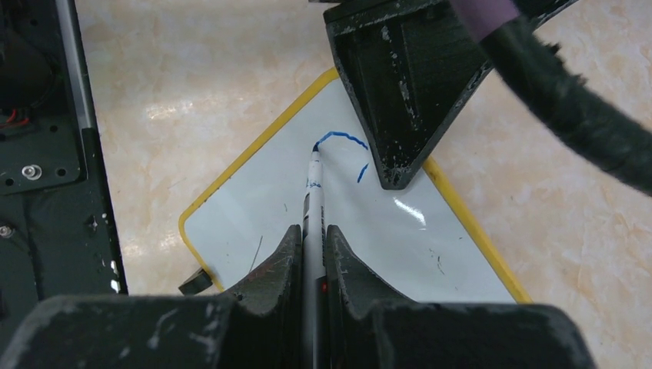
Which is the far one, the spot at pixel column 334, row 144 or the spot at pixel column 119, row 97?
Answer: The spot at pixel column 119, row 97
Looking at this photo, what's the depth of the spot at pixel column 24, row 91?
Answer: 269mm
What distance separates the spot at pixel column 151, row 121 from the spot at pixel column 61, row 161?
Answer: 82mm
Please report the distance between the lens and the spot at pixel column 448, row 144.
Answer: 359mm
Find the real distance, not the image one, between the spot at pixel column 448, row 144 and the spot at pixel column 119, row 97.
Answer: 334mm
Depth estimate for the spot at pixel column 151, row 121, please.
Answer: 314mm
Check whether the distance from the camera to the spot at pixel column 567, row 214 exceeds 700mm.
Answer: No
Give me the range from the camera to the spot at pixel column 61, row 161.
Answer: 289mm
